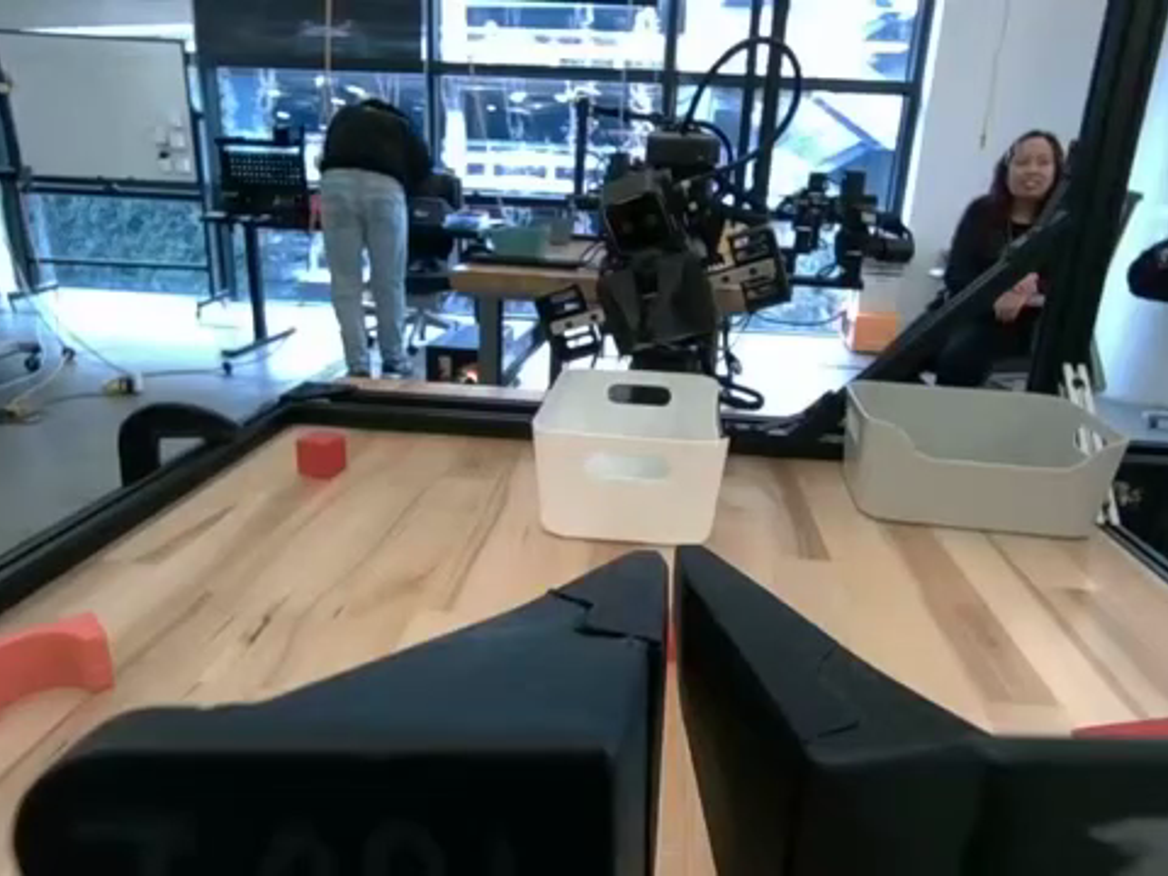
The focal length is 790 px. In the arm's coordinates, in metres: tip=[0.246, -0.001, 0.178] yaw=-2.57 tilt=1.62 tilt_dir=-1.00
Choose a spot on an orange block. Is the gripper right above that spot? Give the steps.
Orange block: at (45, 658)
Where the gripper would land: below the picture
Offset right in the picture ≈ -0.266 m
Offset up in the picture ≈ 0.233 m
Picture right, in the arm's axes = (cos(yaw), sin(yaw)) = (cos(-2.57), sin(-2.57)) = (-0.841, -0.541)
Picture up, in the arm's axes = (-sin(yaw), cos(yaw)) = (0.541, -0.841)
Move = offset right · picture right + offset up · picture up = -0.266 · (-0.841, -0.541) + 0.233 · (0.541, -0.841) = (0.350, -0.052) m
Goal = tip + move = (0.246, -0.001) + (0.350, -0.052) = (0.596, -0.053) m
Distance to move = √(0.350² + (-0.052)²) = 0.354 m
Lined up (within 0.02 m)? 0.354 ≥ 0.02, so no
